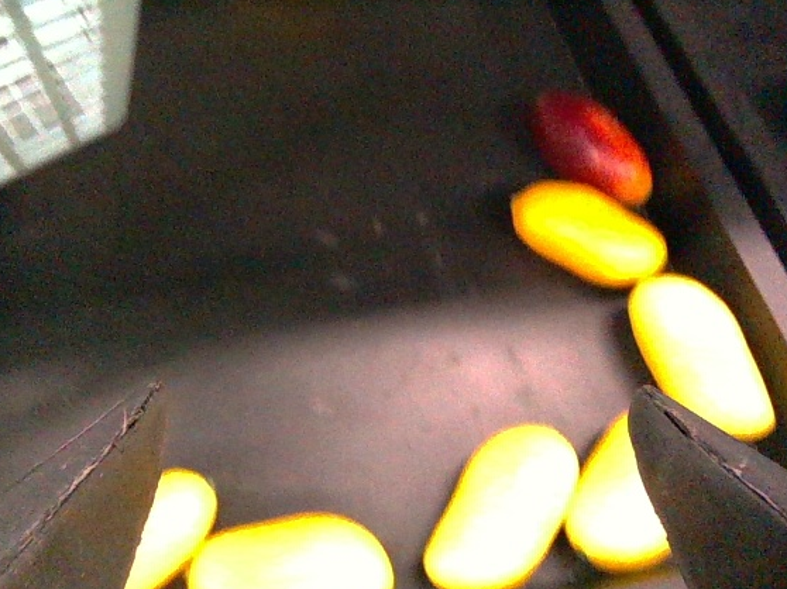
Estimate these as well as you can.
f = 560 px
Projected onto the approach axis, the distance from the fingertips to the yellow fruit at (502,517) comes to 0.148 meters.
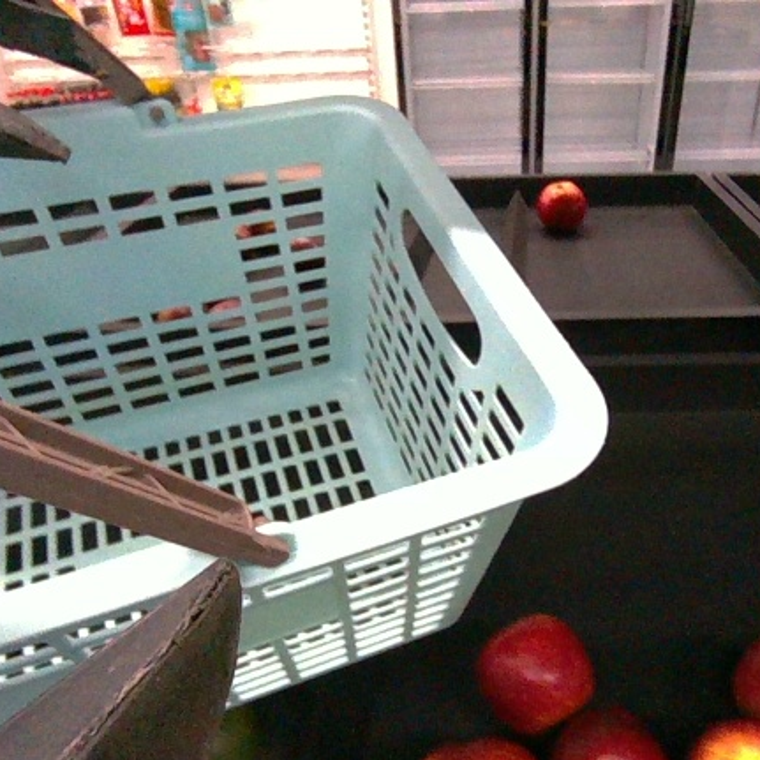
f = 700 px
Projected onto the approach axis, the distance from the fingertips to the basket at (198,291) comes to 0.334 meters.
